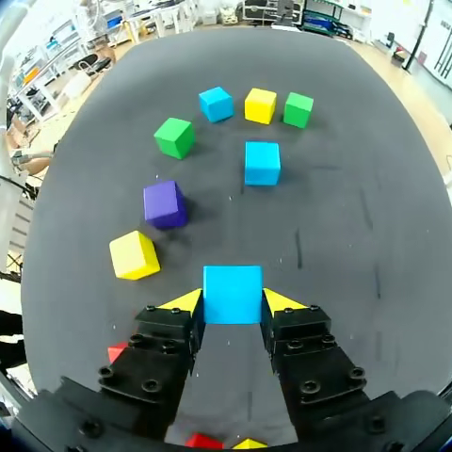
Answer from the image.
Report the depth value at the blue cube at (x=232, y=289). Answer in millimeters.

98

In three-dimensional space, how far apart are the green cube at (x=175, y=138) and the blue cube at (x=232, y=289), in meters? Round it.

0.15

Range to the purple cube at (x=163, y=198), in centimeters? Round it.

15

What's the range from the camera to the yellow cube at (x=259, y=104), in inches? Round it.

8

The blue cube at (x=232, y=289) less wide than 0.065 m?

Yep

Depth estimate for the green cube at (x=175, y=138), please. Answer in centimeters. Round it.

17

